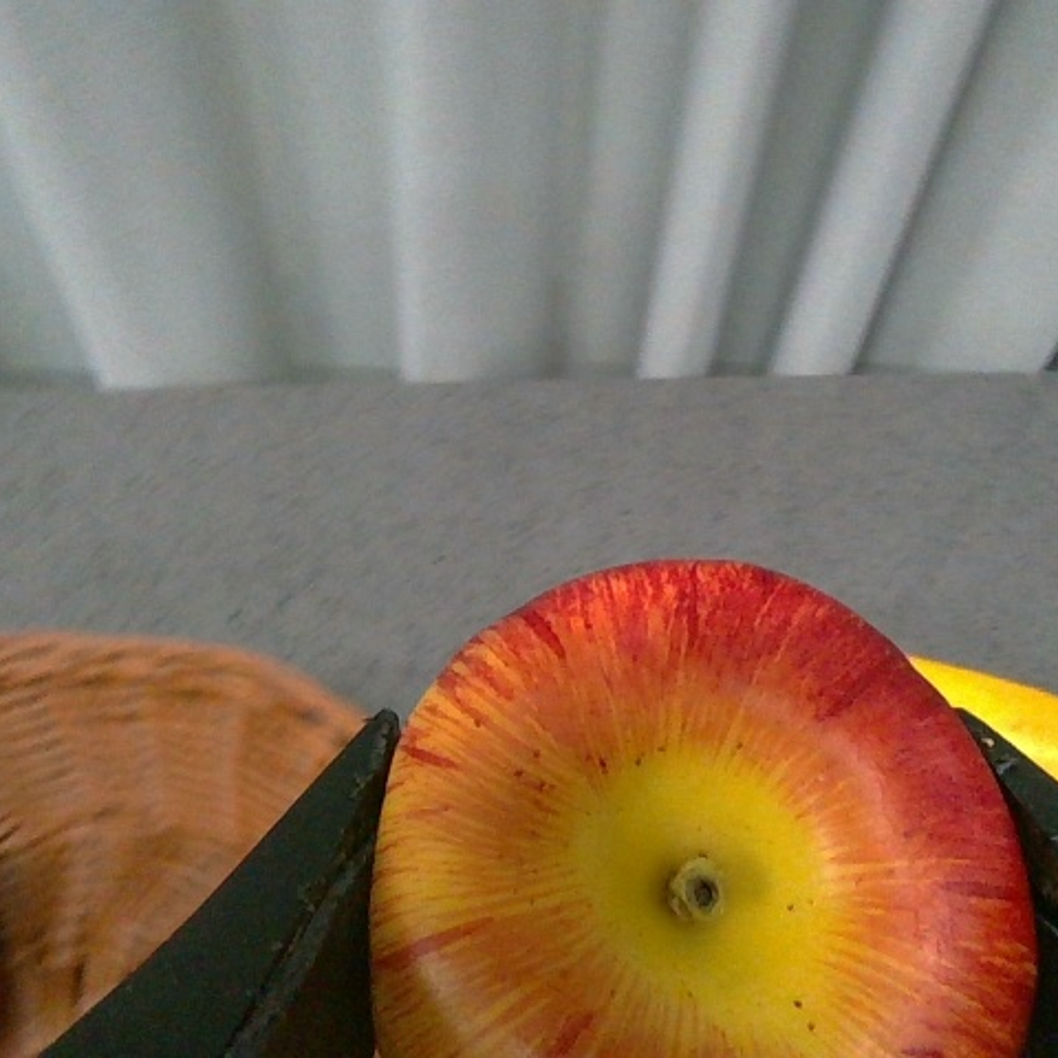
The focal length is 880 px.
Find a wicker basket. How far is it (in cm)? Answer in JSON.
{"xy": [84, 781], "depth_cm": 25.6}
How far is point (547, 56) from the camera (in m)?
0.35
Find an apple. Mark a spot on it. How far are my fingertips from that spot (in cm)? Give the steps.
Where the fingertips would meet: pixel (654, 727), depth ≈ 10.2 cm
Apple: pixel (693, 821), depth ≈ 7.8 cm
Ahead = object depth - fingertip depth = 7.8 - 10.2 = -2.4 cm
Right of the fingertips ≈ 0.1 cm
Down from the fingertips ≈ 0.3 cm
Total distance = sqrt(ahead^2 + right^2 + down^2) = sqrt((-2.4)^2 + 0.1^2 + 0.3^2) = 2.4 cm
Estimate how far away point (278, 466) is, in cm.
38.7
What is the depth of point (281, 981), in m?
0.06
